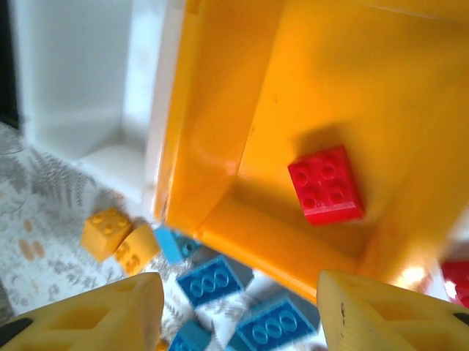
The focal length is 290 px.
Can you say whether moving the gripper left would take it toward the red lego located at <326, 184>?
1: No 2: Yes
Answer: 1
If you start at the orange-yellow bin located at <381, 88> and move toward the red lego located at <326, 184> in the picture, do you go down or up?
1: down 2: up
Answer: 1
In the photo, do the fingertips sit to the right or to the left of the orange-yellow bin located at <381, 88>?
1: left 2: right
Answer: 1
